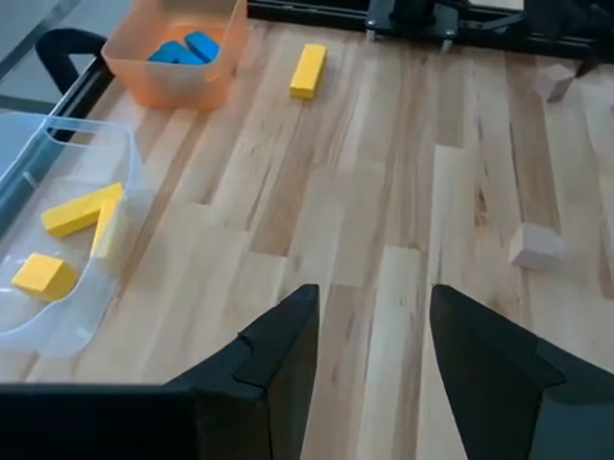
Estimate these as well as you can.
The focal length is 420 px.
<question>If this image had been mistakenly mirrored left-to-right, on which side of the plain wood cube @ column 536, row 244 would the block @ column 44, row 279 appear, right or left?
[a] right
[b] left</question>
<answer>a</answer>
<question>If a text caption were centered exactly between the block @ column 44, row 279 and the plain wood cube @ column 536, row 244, on which side of the caption would the plain wood cube @ column 536, row 244 be: left or right?
[a] right
[b] left</question>
<answer>a</answer>
